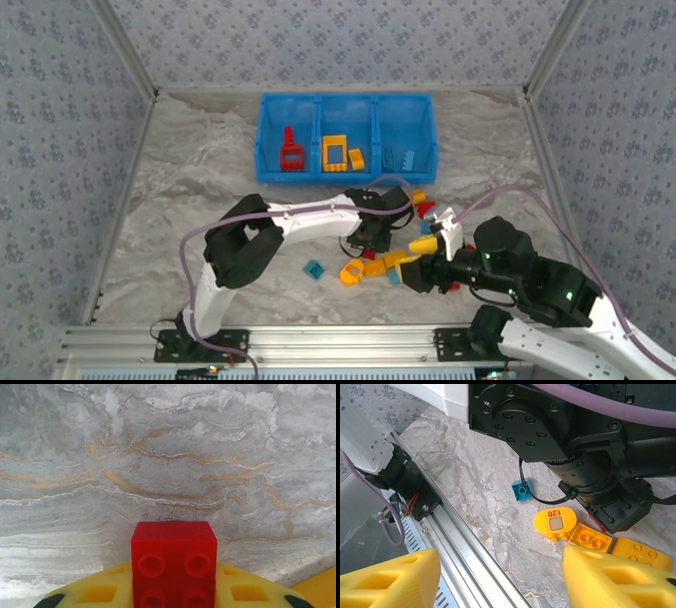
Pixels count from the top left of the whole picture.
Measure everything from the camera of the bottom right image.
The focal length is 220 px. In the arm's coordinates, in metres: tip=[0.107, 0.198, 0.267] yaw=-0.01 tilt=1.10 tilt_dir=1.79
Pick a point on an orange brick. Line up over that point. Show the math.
Orange brick: at (589, 536)
Going straight down, the gripper lands at: (581, 601)
Offset right in the picture ~ 0.031 m
Offset up in the picture ~ 0.076 m
Picture right, in the arm's axes = (cos(yaw), sin(yaw)) = (cos(-0.01), sin(-0.01)) = (1.000, -0.010)
Picture up, in the arm's axes = (-sin(yaw), cos(yaw)) = (0.010, 1.000)
Move = offset right * picture right + offset up * picture up = 0.031 * (1.000, -0.010) + 0.076 * (0.010, 1.000) = (0.032, 0.076) m
New position = tip + move = (0.107, 0.198) + (0.032, 0.076) = (0.139, 0.274) m
Distance to move = sqrt(0.032**2 + 0.076**2) = 0.082 m
Lined up before moving (within 0.02 m)? 0.082 >= 0.02, so no
